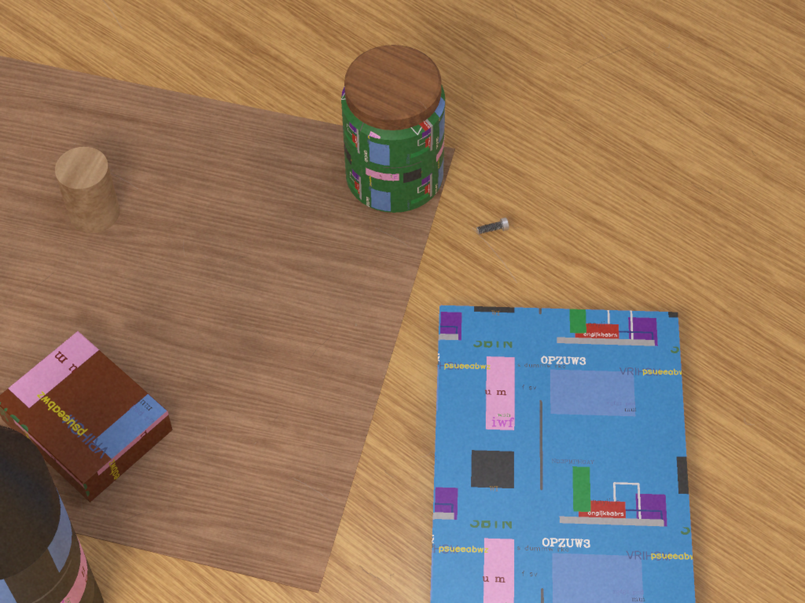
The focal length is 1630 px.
<question>Taking 2400 millimetres as the threshold, is the bolt near (494, 226) beyond it from the camera?</question>
<answer>No.</answer>
<question>From the camera's point of view, which is nearer: the box near (84, 415) or the point at (777, 49)? Answer in a sentence.</question>
<answer>Out of the box near (84, 415) and the point at (777, 49), closest to the camera is the box near (84, 415).</answer>
<question>what is distance of the jar near (393, 128) to the camera
Roughly is fine. Answer in a sentence.</question>
<answer>The jar near (393, 128) has a depth from the camera of 1088 millimetres.</answer>
<question>Figure out whether the point at (698, 99) or the point at (483, 555) is nearer the camera. Answer in a sentence.</question>
<answer>Comparing the point at (483, 555) and the point at (698, 99), the smaller distance from the camera belongs to the point at (483, 555).</answer>
<question>Measure the jar near (393, 128) to the point at (31, 571), straight line. Roughly is fine. Answer in a sentence.</question>
<answer>Measured point to point, the jar near (393, 128) and the point at (31, 571) are 388 millimetres apart.</answer>
<question>Could you estimate how far the point at (802, 161) is from the camera? Roughly is fine. Answer in a sentence.</question>
<answer>The point at (802, 161) is at a depth of 1196 millimetres.</answer>
